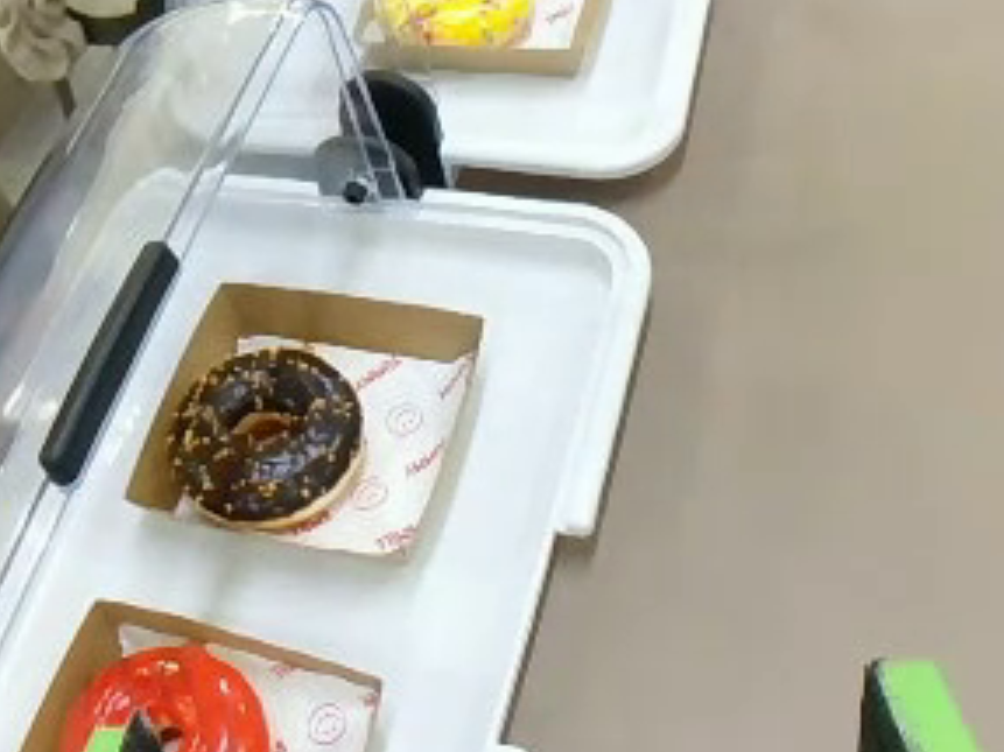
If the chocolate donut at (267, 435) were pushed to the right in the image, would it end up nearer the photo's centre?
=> yes
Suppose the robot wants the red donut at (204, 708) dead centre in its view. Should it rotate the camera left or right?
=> left
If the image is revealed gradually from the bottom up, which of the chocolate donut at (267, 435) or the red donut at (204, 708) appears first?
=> the red donut
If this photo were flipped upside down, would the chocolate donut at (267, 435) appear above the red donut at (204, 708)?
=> no
